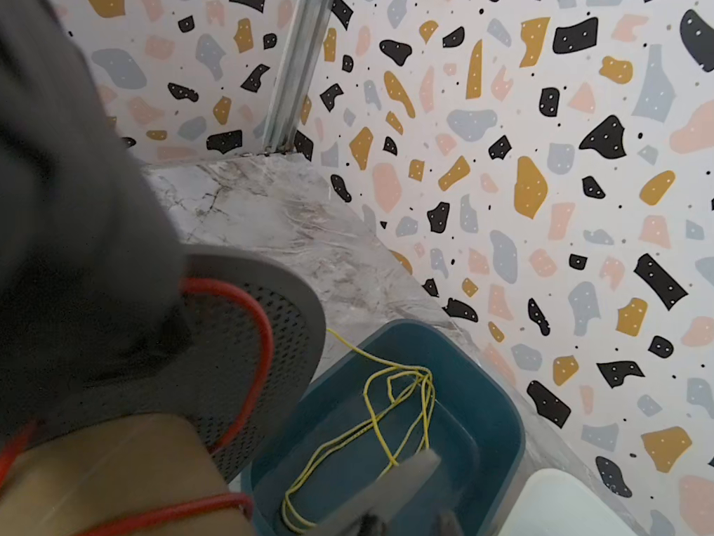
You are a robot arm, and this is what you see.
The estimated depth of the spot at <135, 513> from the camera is 4.7 inches.
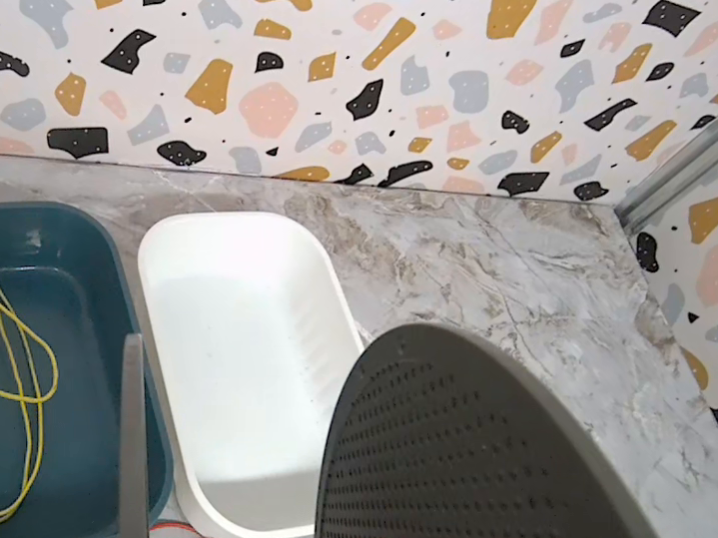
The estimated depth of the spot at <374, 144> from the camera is 28.9 inches.
